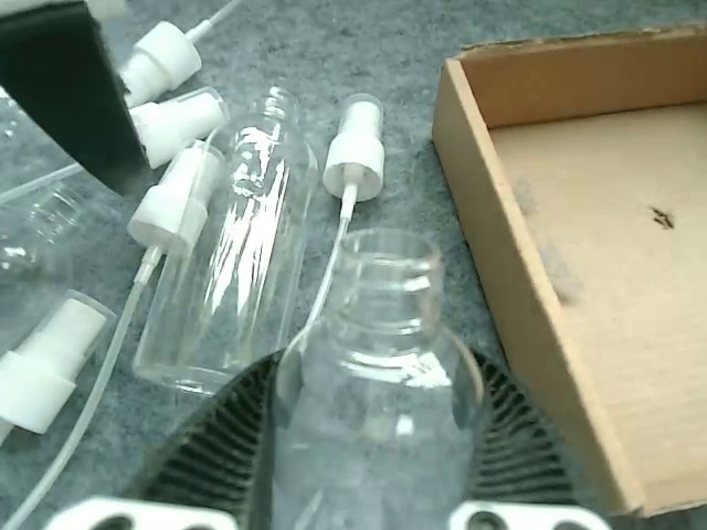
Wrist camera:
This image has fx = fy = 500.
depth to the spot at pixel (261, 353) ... 6.9 in
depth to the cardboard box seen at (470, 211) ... 7.2 in
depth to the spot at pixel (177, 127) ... 7.7 in
